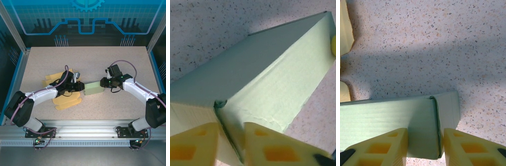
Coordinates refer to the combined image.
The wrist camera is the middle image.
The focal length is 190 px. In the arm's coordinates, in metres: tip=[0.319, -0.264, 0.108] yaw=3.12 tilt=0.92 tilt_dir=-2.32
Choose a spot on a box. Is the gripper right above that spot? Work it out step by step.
Box: pixel (267, 72)
Where the gripper would land: (229, 133)
Offset right in the picture ≈ 0.023 m
Offset up in the picture ≈ 0.031 m
Picture right, in the arm's axes = (cos(yaw), sin(yaw)) = (cos(3.12), sin(3.12)) = (-1.000, 0.022)
Picture up, in the arm's axes = (-sin(yaw), cos(yaw)) = (-0.022, -1.000)
Move = offset right * picture right + offset up * picture up = 0.023 * (-1.000, 0.022) + 0.031 * (-0.022, -1.000) = (-0.024, -0.030) m
Goal = tip + move = (0.319, -0.264) + (-0.024, -0.030) = (0.295, -0.294) m
Length of the move = sqrt((-0.024)^2 + (-0.030)^2) = 0.038 m
Lined up (within 0.02 m)? 0.038 >= 0.02, so no
